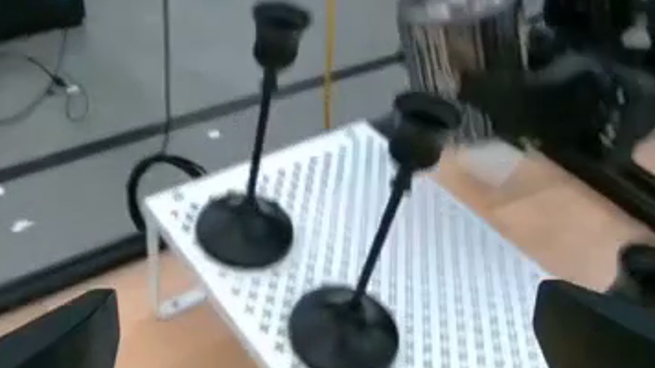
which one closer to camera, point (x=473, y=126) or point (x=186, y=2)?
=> Point (x=473, y=126).
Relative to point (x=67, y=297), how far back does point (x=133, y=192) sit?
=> 111.3 cm.
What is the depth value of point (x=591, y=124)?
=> 38.0 cm.
